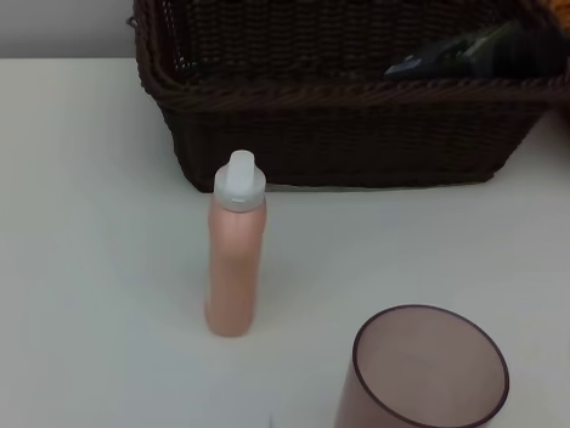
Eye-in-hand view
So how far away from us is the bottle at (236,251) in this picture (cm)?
It's roughly 41.3 centimetres from the lens.

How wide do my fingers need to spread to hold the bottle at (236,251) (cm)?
It measures about 2.9 centimetres.

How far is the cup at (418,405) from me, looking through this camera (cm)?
The depth is 40.1 centimetres.

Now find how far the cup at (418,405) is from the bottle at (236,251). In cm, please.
Around 13.0 centimetres.

